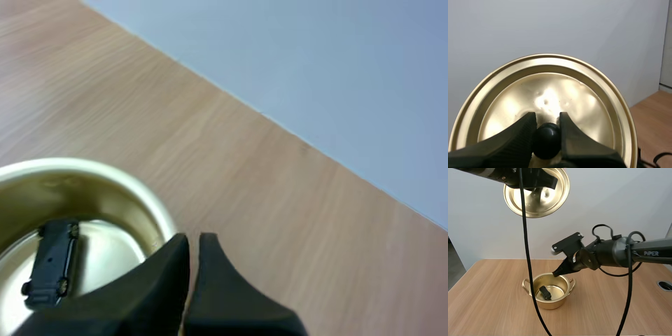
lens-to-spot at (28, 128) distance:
282 mm.
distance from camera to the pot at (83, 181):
197 mm.
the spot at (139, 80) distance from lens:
353 mm.
